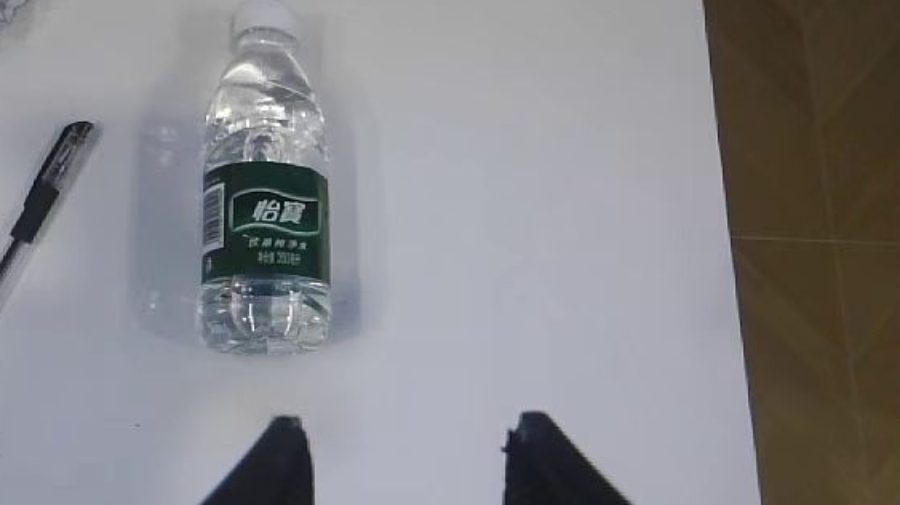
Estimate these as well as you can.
The left/right displacement of the bottle near (264,214) relative to the tool tip is six centimetres to the left.
Along the camera's viewing axis, the bottle near (264,214) is thirty-five centimetres out.
